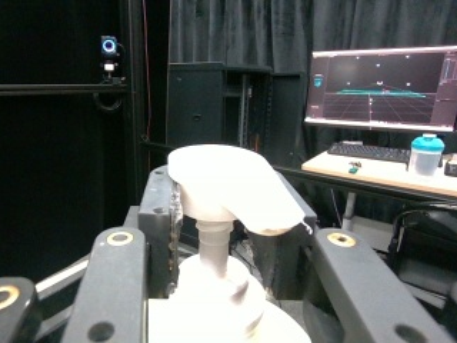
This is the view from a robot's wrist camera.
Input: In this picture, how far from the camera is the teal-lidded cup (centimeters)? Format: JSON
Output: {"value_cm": 103.5}
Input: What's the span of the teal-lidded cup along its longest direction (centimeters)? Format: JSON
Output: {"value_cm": 14.1}
